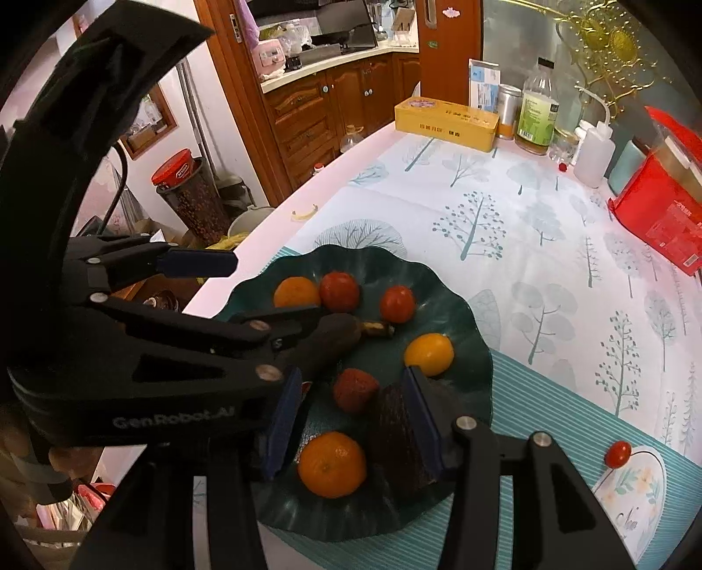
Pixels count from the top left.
Depth comparison of the spot at pixel x=306, y=362 and the spot at pixel x=524, y=305: the farther is the spot at pixel x=524, y=305.
Taking depth into account, the spot at pixel x=567, y=186 and the spot at pixel x=184, y=159 are 120.7 cm apart.
Measured point to point, the spot at pixel x=524, y=305 and the spot at pixel x=491, y=273 are 4.6 cm apart.
